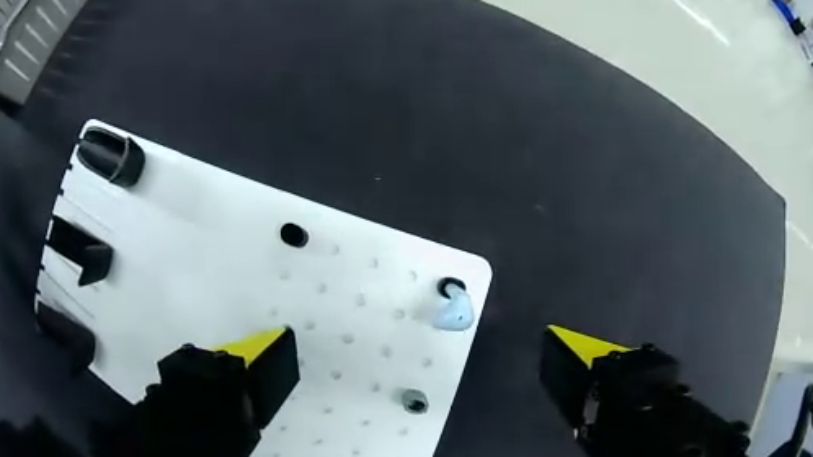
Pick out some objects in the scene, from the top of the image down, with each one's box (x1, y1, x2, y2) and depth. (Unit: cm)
1. black round knob: [279, 222, 309, 248]; 15.5 cm
2. light blue plastic object: [433, 281, 475, 331]; 13.7 cm

